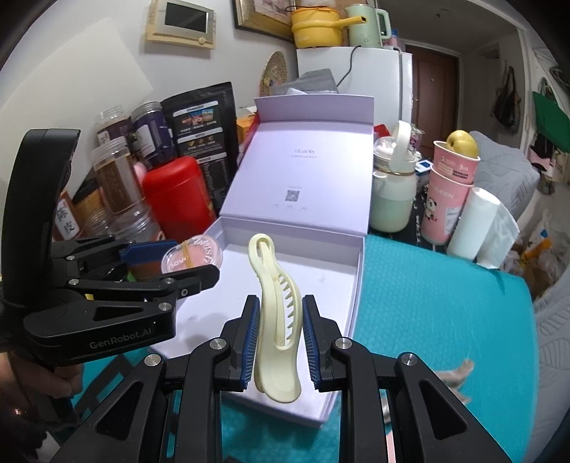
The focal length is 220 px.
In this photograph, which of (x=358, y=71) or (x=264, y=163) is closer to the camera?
(x=264, y=163)

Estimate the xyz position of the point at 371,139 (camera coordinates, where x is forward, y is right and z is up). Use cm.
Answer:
(31.5, 15.1, 17.4)

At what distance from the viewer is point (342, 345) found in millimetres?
74

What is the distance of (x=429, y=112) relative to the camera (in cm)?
242.7

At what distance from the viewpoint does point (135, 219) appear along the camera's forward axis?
26.0 centimetres

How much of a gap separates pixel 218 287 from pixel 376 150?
1.054 feet

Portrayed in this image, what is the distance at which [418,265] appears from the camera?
0.927 ft

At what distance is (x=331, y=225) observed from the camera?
283mm

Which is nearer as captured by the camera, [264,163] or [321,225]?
[321,225]

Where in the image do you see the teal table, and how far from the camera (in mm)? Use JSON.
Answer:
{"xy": [445, 320], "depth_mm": 210}

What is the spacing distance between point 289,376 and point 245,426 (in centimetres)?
13.0

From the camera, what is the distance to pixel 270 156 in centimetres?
35.3

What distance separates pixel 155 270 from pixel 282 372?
274mm

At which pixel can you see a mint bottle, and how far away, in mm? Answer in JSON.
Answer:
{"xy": [392, 199], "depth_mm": 314}

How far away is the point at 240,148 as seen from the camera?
369 millimetres

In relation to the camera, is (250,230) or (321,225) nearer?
(321,225)

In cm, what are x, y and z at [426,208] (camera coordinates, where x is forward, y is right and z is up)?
(32.6, 26.1, 6.2)

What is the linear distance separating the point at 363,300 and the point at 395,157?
209 millimetres

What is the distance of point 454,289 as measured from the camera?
0.24 meters

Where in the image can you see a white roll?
[470,221]
